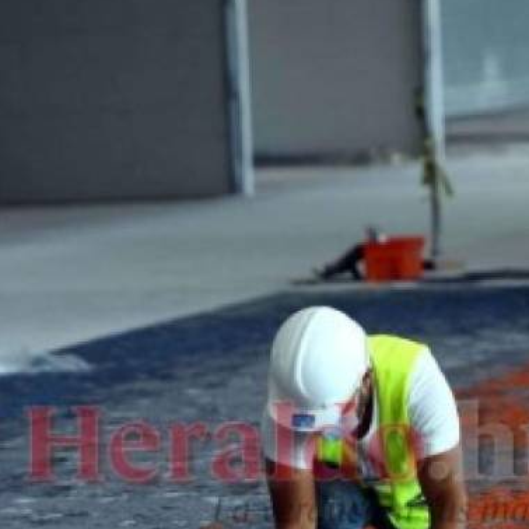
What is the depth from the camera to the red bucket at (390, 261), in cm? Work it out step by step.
Opposite edges: (363, 258), (424, 258)
True span across the line of sight ~ 33.4 cm
Span in pixels = 424 - 363 = 61 px
Focal length ~ 3020 px
Depth = focal length * true span / span in pixels = 3020 * 33.4 / 61 = 1653.6 cm
